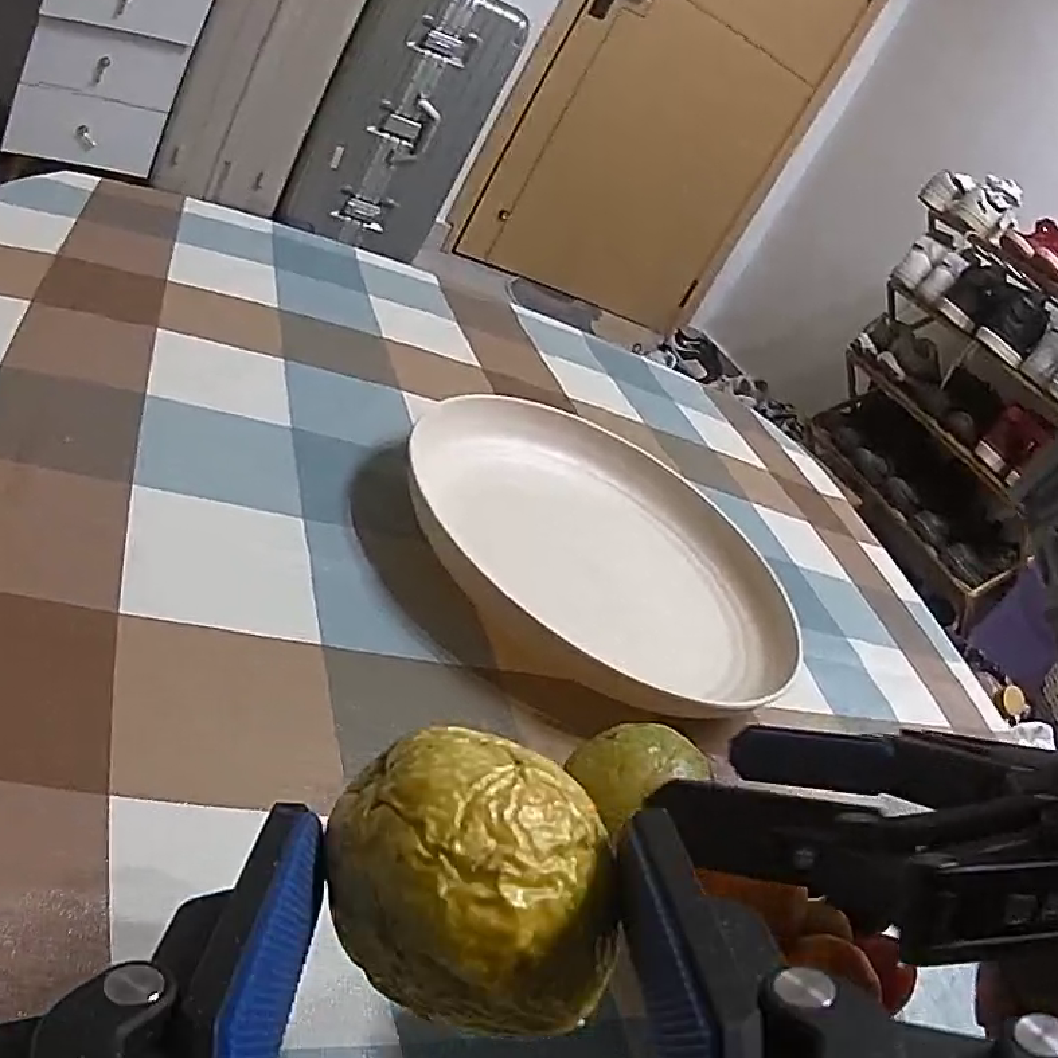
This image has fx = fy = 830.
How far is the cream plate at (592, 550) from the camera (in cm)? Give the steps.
Real size ≈ 21.7 cm
Edge pixels: (415, 430), (788, 684)
Apparent size = sqrt((788 - 415)^2 + (684 - 430)^2) = 451 px
Depth = focal length * real size / apparent size = 830 * 21.7 / 451 = 39.9 cm
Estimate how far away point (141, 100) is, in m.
1.50
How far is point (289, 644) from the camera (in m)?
0.28
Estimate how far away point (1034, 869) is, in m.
0.13
